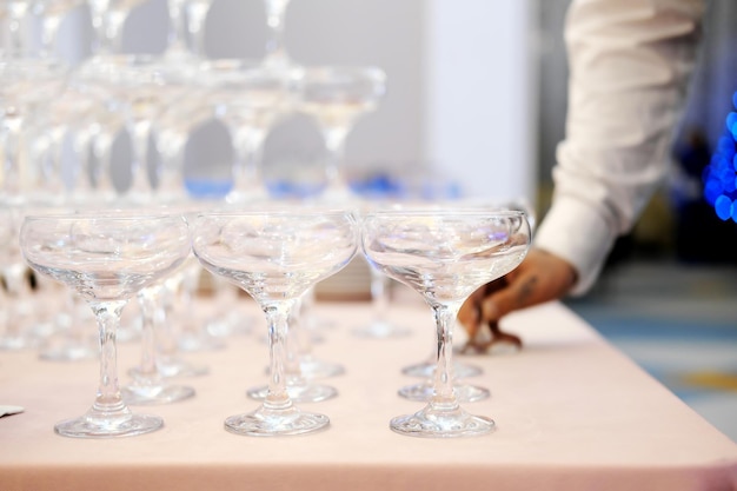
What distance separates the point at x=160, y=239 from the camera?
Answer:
1.023 meters.
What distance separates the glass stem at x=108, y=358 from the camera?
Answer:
1.049 meters.
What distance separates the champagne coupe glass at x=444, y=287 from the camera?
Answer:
1.032 meters.
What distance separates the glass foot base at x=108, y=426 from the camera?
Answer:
1.033 meters.
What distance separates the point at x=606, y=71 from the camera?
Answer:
1.556 meters.
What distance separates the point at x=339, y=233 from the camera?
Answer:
1.030 meters.
